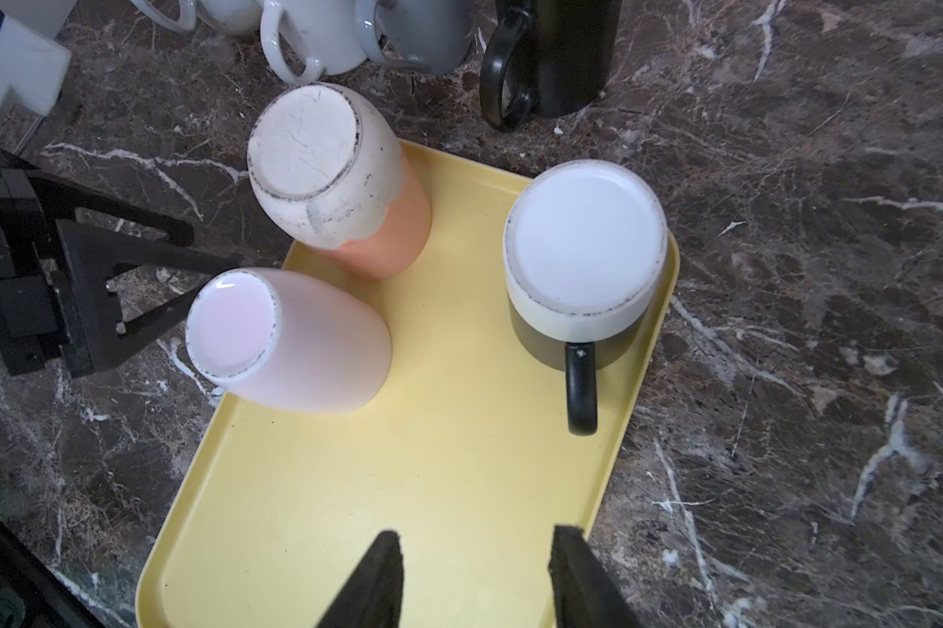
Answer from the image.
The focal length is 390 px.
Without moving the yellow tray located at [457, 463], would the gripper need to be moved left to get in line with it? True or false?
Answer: true
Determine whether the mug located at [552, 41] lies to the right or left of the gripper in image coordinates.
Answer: right
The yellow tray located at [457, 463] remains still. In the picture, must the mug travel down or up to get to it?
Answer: down
